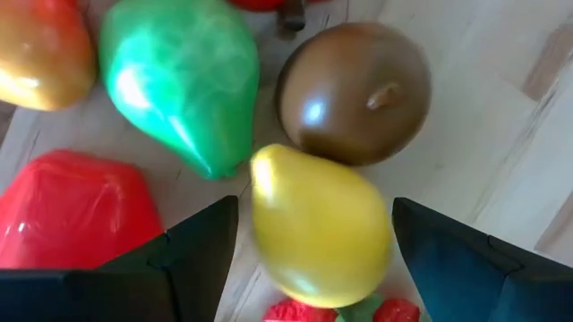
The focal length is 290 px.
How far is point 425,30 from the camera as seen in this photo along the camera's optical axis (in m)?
0.11

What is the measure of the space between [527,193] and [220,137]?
0.14 m

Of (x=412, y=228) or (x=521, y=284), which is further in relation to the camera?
(x=412, y=228)

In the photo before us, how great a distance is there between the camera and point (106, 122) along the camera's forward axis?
9.8cm

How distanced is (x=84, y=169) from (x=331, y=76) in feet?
0.26

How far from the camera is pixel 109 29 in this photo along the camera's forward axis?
77 millimetres

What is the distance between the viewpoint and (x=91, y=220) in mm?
87

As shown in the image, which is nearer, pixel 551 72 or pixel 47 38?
pixel 47 38

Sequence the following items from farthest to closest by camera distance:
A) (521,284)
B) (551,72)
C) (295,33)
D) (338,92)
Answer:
(551,72), (295,33), (338,92), (521,284)

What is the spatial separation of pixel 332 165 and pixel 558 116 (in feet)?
0.38

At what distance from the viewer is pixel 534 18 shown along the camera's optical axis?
115mm

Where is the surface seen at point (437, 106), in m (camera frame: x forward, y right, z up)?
(0.117, 0.060, 0.023)

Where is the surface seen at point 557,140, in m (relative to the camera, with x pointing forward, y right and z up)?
(0.130, 0.122, 0.010)

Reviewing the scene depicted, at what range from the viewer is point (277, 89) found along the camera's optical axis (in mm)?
95

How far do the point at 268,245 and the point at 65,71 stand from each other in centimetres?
7.2

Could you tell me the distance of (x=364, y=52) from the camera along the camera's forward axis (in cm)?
7.5

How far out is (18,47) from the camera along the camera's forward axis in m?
0.07

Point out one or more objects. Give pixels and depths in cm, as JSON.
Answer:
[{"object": "brown round fruit", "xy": [354, 89], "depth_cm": 7.5}, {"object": "yellow pear-shaped fruit", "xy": [318, 224], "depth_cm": 8.0}, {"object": "green fruit", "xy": [183, 80], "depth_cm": 7.9}]
